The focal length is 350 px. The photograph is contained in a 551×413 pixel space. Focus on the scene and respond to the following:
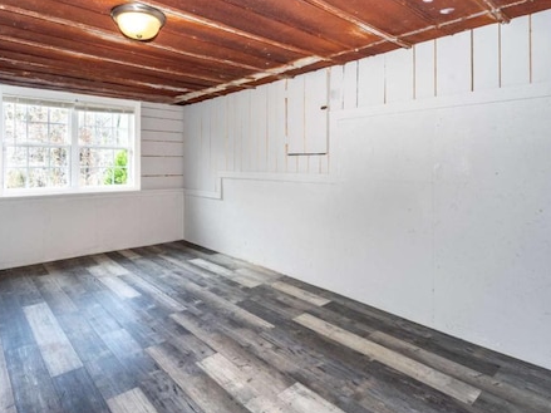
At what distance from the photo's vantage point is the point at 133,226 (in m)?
5.32

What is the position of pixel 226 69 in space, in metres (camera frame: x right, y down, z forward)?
(-0.53, -1.44, 3.61)

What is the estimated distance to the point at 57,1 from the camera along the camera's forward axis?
1998 millimetres

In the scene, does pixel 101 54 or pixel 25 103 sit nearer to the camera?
pixel 101 54

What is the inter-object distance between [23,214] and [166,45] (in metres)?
3.09

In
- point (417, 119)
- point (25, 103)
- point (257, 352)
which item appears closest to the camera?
point (257, 352)

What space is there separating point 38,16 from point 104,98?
2801 mm

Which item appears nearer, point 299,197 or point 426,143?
point 426,143

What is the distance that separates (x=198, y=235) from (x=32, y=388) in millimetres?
3700

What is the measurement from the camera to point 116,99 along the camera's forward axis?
16.2ft

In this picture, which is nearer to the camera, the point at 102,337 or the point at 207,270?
the point at 102,337

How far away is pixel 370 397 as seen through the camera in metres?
2.11

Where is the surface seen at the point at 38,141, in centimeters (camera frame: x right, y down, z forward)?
(-317, -87, 436)

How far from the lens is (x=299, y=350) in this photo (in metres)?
2.57

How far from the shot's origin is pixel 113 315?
9.76 feet

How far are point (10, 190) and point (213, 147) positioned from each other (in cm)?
276

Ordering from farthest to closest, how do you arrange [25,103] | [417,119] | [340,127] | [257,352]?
[25,103] → [340,127] → [417,119] → [257,352]

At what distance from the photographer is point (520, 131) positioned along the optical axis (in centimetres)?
253

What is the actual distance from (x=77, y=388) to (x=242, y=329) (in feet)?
4.06

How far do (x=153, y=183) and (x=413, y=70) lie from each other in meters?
4.13

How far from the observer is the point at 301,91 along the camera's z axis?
3.89 meters

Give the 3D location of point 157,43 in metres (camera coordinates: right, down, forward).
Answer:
(-0.99, -1.36, 2.79)

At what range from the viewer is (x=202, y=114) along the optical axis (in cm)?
537
